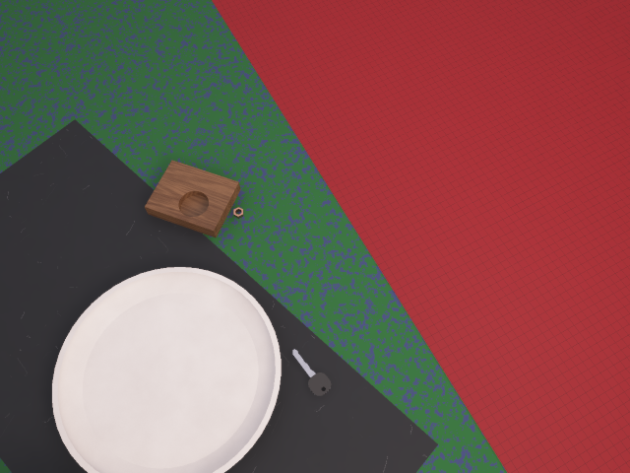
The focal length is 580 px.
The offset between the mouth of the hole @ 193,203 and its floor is 0.4 in.
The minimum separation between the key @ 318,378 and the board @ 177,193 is 5.6 in.
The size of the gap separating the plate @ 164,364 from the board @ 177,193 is 1.7 in.
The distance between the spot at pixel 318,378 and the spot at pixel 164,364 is 5.6 in.
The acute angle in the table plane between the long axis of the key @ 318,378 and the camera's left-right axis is 53 deg.
